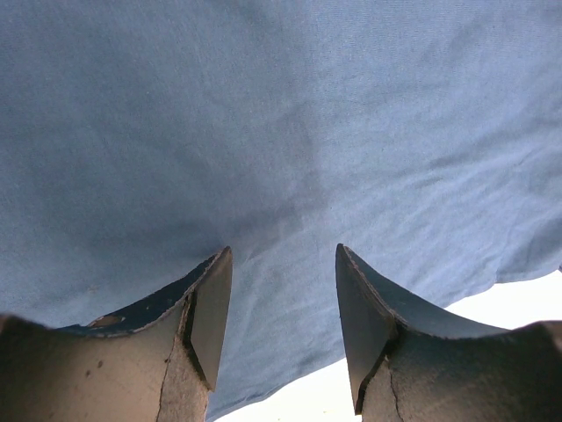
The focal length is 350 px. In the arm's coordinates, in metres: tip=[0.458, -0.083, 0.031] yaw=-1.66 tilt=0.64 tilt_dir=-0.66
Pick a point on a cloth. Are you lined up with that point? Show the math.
Cloth: at (174, 131)
Where the gripper would land, going straight down: (269, 240)
Gap right in the picture ~ -0.038 m
Gap up in the picture ~ 0.053 m
Picture right, in the arm's axes = (cos(yaw), sin(yaw)) = (cos(-1.66), sin(-1.66)) = (-0.089, -0.996)
Picture up, in the arm's axes = (-sin(yaw), cos(yaw)) = (0.996, -0.089)
Move = gap right * picture right + gap up * picture up = -0.038 * (-0.089, -0.996) + 0.053 * (0.996, -0.089) = (0.056, 0.033) m
New position = tip + move = (0.458, -0.083) + (0.056, 0.033) = (0.514, -0.050) m
Distance to move = sqrt(0.056**2 + 0.033**2) = 0.065 m
Lined up (within 0.02 m)? 0.065 >= 0.02, so no
